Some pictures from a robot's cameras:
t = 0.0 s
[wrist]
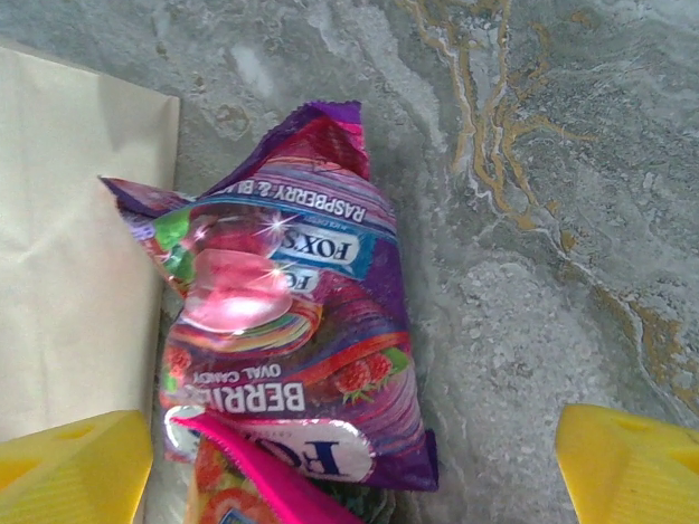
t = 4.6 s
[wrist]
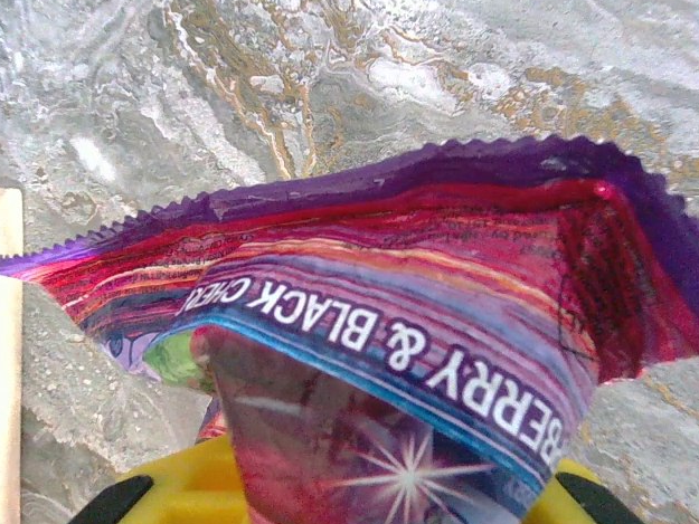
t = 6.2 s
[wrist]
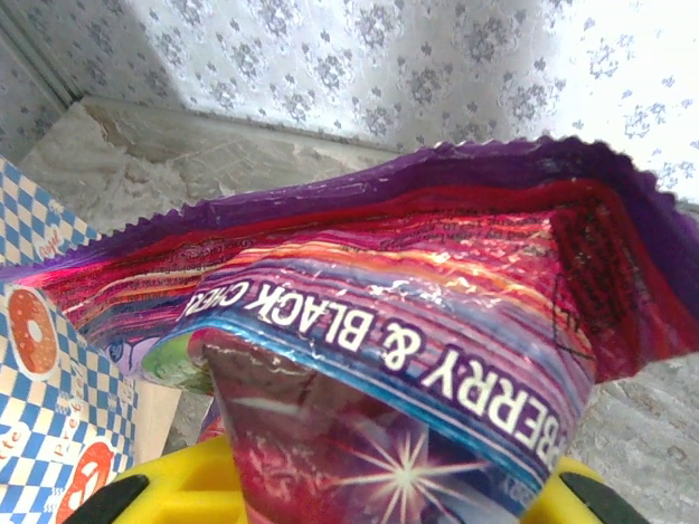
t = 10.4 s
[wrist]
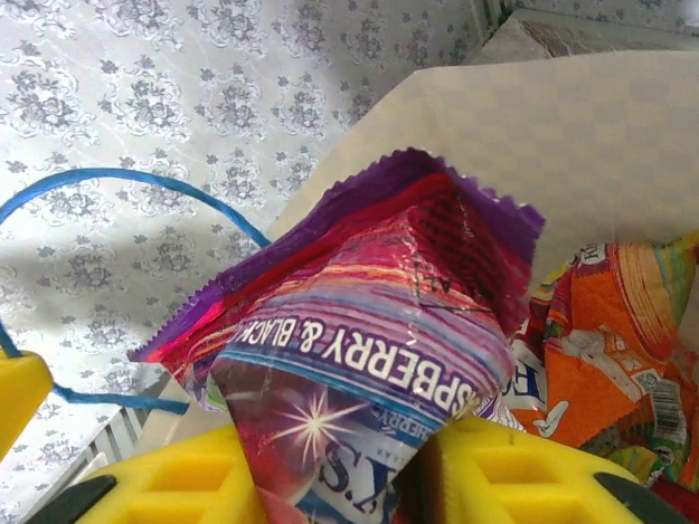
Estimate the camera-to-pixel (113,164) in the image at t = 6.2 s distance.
62.3 cm

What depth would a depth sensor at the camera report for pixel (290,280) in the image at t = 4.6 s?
6.0 cm

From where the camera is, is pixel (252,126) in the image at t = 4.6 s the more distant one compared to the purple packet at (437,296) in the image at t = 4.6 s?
Yes

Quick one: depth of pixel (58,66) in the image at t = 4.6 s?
21.9 cm

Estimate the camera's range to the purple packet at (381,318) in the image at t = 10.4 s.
6.1 cm

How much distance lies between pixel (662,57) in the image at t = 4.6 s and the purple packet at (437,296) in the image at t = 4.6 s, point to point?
16.0 cm

